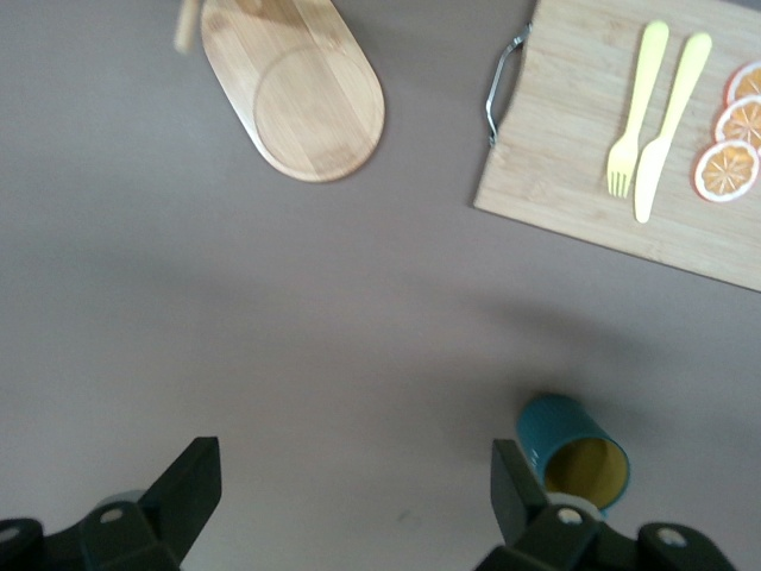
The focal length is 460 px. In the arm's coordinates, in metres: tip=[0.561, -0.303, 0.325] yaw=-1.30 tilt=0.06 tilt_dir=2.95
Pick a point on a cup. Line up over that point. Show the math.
Cup: pixel (587, 475)
Where the gripper would land: (382, 305)
Offset right in the image ≈ 0.206 m
Offset up in the image ≈ -0.168 m
Image right, in the arm's axes = (cos(yaw), sin(yaw)) = (cos(-1.30), sin(-1.30)) = (0.267, -0.964)
Image up, in the arm's axes = (-sin(yaw), cos(yaw)) = (0.964, 0.267)
Move = offset right × image right + offset up × image up = 0.206 × (0.267, -0.964) + (-0.168) × (0.964, 0.267) = (-0.107, -0.243) m
New position = tip + move = (0.561, -0.303) + (-0.107, -0.243) = (0.454, -0.546) m
Length of the move = √((-0.107)² + (-0.243)²) = 0.266 m
Lined up already (within 0.02 m)? 0.266 ≥ 0.02, so no
